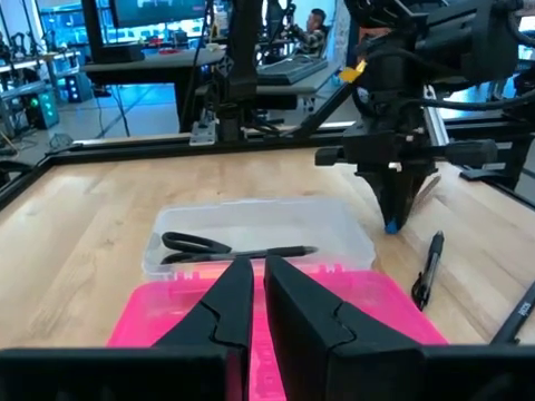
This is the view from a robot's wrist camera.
If the image were rotated 90 degrees counterclockwise, would the black pen at pixel column 425, row 280 be above or below the small black-handled scissors at pixel column 200, row 250?
above
Suppose a straight sweep across the picture passes the small black-handled scissors at pixel column 200, row 250 and then the black pen at pixel column 425, row 280. Does it end on the right or left side?
right
